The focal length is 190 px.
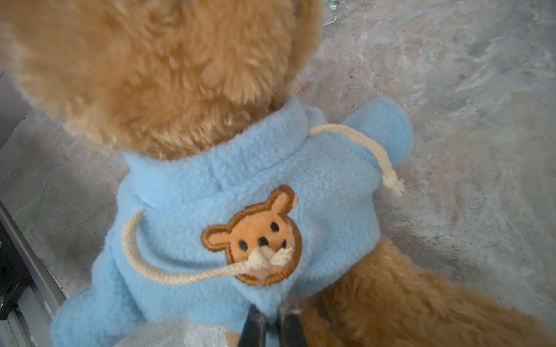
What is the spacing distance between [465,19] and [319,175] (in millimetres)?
233

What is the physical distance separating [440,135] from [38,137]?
0.614 metres

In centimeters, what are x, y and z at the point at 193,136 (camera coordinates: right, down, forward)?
(-2.9, -1.8, 7.6)

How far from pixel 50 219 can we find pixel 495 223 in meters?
0.495

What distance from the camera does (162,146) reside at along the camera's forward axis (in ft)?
0.256

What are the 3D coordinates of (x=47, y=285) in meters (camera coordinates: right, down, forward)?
(-0.278, 0.115, 0.245)

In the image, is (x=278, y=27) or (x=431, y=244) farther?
(x=431, y=244)

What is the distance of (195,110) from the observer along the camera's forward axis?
0.236 ft

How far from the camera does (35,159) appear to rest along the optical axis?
34.9 cm

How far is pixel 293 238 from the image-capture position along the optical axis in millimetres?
83

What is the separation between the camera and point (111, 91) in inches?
2.63

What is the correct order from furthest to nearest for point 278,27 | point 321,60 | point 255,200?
1. point 321,60
2. point 255,200
3. point 278,27

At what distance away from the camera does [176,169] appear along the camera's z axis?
0.260 feet

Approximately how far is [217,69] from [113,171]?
28.5cm

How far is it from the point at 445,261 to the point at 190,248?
166mm

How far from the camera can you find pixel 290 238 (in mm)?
83

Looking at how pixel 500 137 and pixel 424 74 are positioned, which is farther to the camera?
pixel 424 74

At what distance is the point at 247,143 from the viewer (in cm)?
7.8

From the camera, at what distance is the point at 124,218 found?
0.092 m

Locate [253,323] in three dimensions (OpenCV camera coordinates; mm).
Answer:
(-6, 50, 76)

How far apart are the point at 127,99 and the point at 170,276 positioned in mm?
68

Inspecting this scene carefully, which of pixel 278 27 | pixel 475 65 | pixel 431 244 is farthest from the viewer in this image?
pixel 475 65

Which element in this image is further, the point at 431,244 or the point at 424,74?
the point at 424,74
